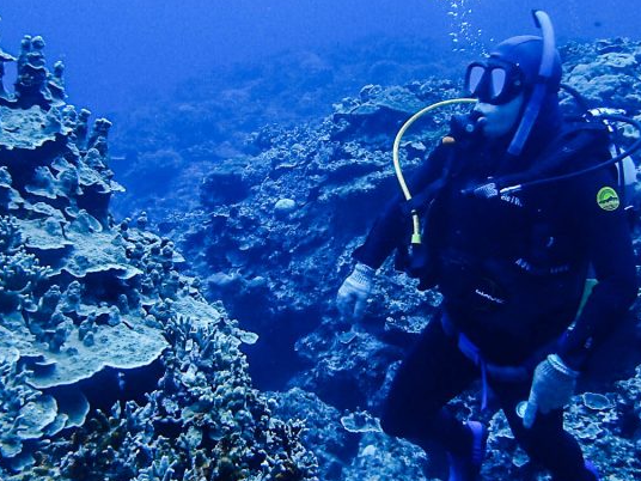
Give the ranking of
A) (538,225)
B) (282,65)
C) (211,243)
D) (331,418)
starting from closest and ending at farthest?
1. (538,225)
2. (331,418)
3. (211,243)
4. (282,65)

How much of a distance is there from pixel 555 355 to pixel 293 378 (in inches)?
216

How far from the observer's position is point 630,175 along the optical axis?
3.80m

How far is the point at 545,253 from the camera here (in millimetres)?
3701

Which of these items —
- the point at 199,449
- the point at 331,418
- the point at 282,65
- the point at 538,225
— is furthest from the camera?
the point at 282,65

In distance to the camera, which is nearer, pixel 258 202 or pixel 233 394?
pixel 233 394

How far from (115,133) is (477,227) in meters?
28.9

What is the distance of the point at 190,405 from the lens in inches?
140

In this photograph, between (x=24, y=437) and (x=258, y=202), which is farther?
(x=258, y=202)

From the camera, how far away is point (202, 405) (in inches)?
137

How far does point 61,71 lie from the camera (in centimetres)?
706

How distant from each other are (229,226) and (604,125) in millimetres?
7526

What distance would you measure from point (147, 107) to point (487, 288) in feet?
114

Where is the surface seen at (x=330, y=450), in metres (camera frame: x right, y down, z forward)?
(0.11, 2.35, 6.58)

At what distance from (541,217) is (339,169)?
5864mm

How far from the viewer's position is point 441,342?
14.7 ft

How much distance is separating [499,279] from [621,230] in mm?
772

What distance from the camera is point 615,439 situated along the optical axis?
5.20m

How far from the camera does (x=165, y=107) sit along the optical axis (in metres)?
33.5

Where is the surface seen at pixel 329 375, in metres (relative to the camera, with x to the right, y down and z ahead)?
(0.11, 1.65, 7.21)

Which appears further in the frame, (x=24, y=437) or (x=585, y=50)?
(x=585, y=50)

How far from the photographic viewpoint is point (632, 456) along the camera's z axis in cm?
505

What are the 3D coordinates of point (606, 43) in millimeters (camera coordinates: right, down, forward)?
(5923, -4081, 12234)
